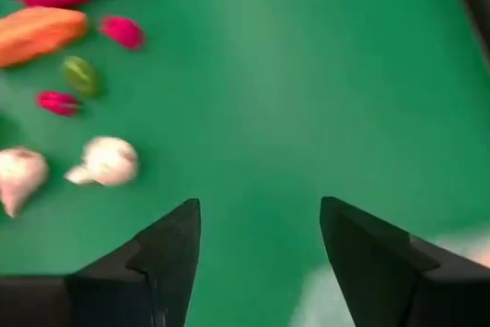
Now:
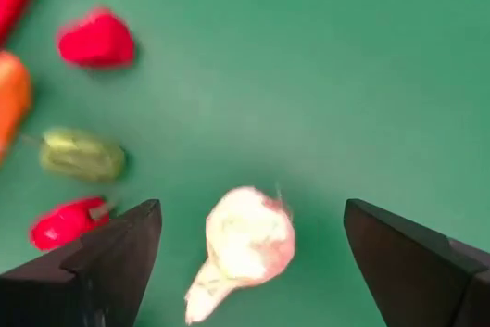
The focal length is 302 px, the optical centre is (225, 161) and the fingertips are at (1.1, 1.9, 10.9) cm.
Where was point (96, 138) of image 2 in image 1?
[91, 75]
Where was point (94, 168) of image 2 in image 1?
[82, 86]
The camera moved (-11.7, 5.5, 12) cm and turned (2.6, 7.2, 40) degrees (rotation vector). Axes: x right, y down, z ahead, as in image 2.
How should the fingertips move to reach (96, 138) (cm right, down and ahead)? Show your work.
Same point in image 1: (91, 75)
Lens distortion: small
Without the rotation = (91, 75) rotated by (-2.6, -7.2, -40) degrees = (24, 209)
Shift in x = 24 − 96 = -72 px
Pixels from centre = 24 − 225 = -201 px
Depth = (focal length × move right − pixels from centre × move ahead) ÷ shift = (302 × (-11.7) − (-201) × 12) ÷ (-72) = (-3533.4 − (-2412)) ÷ (-72) = -1121.4 ÷ (-72) = 15.6 cm
Right of the camera = (x − centre x) × depth ÷ focal length = (96 − 225) × 15.6 ÷ 302 = -6.7 cm
Down from the camera = (y − centre y) × depth ÷ focal length = (138 − 161) × 15.6 ÷ 302 = -1.2 cm
Offset = (right, down, depth) − fingertips = (-6.7, -1.2, 15.6) − (1.1, 1.9, 10.9) = (-7.8, -3.1, 4.7) cm
Between the fingers? no
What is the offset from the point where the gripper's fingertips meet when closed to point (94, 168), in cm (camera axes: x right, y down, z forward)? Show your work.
Same point in image 1: (82, 86)
Lens distortion: small
Without the rotation = (82, 86) rotated by (-2.6, -7.2, -40) degrees = (24, 225)
Shift in x = 24 − 94 = -70 px
Pixels from centre = 24 − 225 = -201 px
Depth = (focal length × move right − pixels from centre × move ahead) ÷ shift = (302 × (-11.7) − (-201) × 12) ÷ (-70) = (-3533.4 − (-2412)) ÷ (-70) = -1121.4 ÷ (-70) = 16.0 cm
Right of the camera = (x − centre x) × depth ÷ focal length = (94 − 225) × 16.0 ÷ 302 = -6.9 cm
Down from the camera = (y − centre y) × depth ÷ focal length = (168 − 161) × 16.0 ÷ 302 = 0.4 cm
Offset = (right, down, depth) − fingertips = (-6.9, 0.4, 16.0) − (1.1, 1.9, 10.9) = (-8.0, -1.5, 5.1) cm
Between the fingers? no
